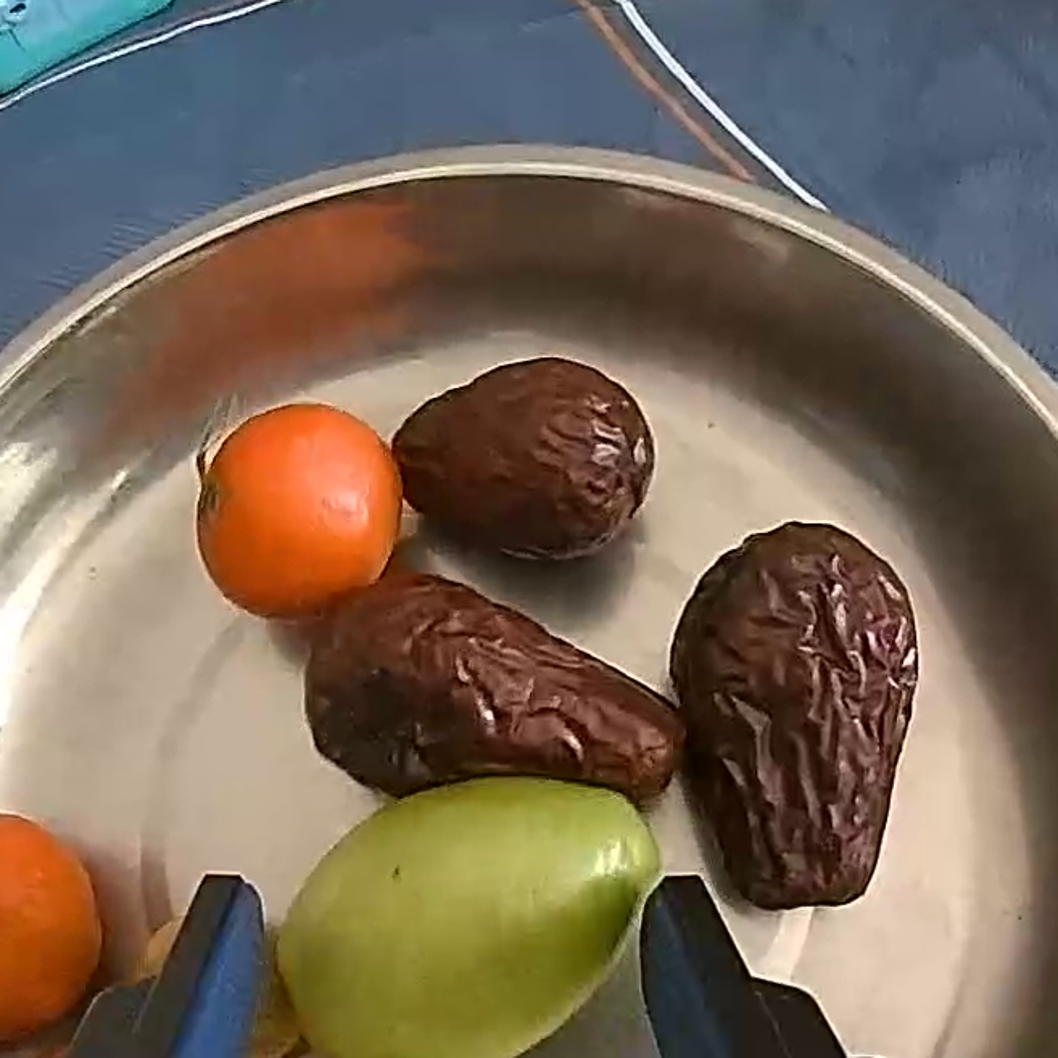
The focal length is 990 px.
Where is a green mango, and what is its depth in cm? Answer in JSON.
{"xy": [459, 918], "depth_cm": 11.8}
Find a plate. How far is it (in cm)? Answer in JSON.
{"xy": [39, 649], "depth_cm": 17.8}
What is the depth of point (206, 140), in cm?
21.9
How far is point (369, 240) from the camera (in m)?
0.174
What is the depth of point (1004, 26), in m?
0.206
